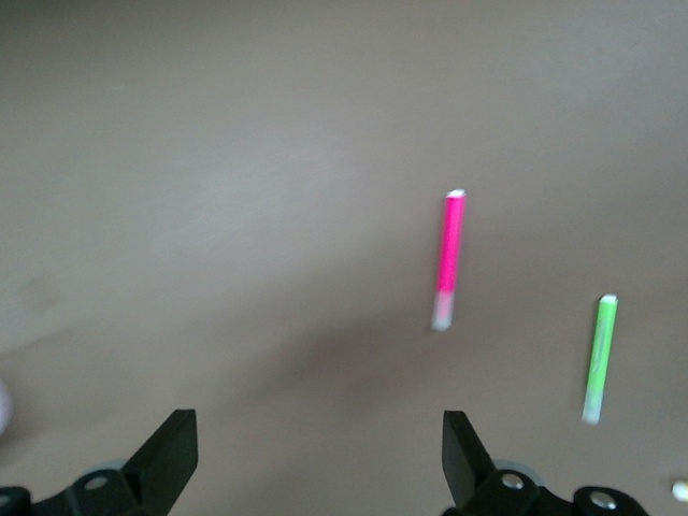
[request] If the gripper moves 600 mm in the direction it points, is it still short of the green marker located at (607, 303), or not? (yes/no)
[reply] no
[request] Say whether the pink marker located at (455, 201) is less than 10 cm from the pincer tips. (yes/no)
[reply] no
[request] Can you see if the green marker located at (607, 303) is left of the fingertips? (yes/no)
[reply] no
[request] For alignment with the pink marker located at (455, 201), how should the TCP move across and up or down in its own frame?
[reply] 113 mm right, 100 mm up
